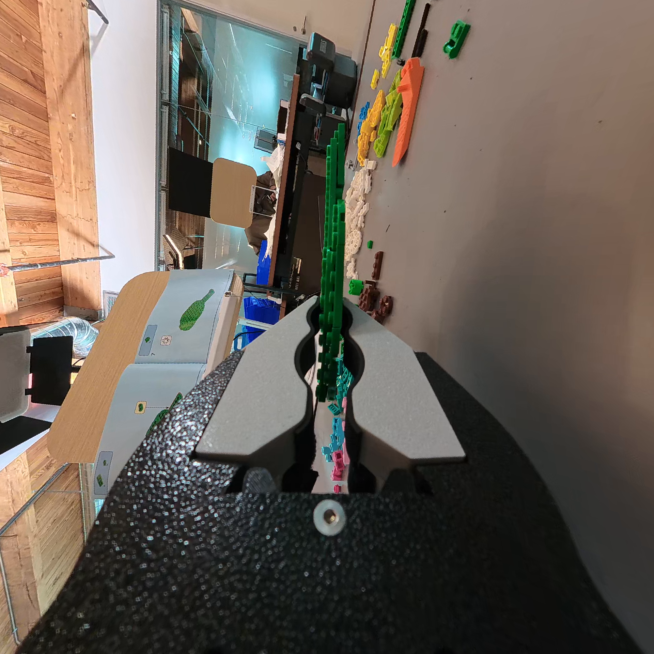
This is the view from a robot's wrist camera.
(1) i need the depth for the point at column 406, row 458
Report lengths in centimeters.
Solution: around 6.3 centimeters
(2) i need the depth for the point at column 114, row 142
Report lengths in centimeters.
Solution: around 318.0 centimeters
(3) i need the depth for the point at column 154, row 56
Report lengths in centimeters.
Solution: around 301.9 centimeters
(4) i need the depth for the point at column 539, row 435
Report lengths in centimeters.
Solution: around 8.3 centimeters
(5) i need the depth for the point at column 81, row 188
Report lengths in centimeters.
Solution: around 319.8 centimeters
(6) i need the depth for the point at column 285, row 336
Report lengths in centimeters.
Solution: around 10.2 centimeters
